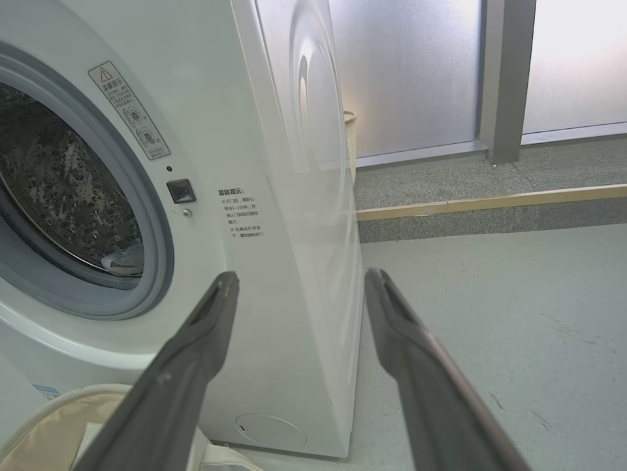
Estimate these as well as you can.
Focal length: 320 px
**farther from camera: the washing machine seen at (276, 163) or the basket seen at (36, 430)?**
the basket

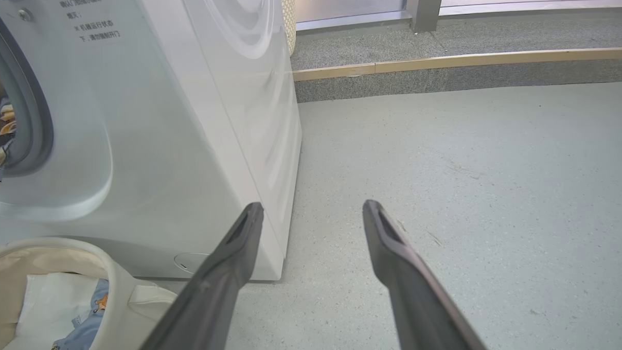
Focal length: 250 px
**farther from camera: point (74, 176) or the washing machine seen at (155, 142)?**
point (74, 176)

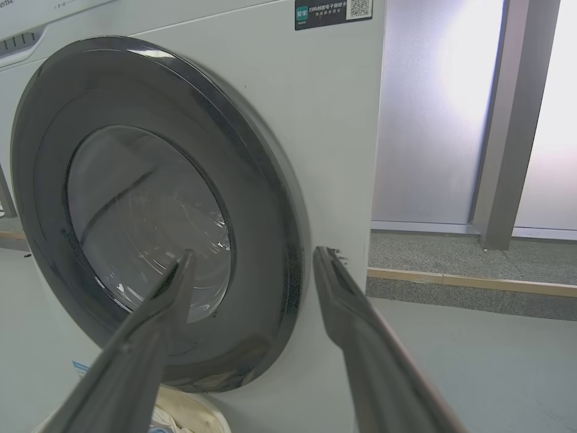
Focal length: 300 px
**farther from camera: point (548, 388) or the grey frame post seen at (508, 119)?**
the grey frame post seen at (508, 119)

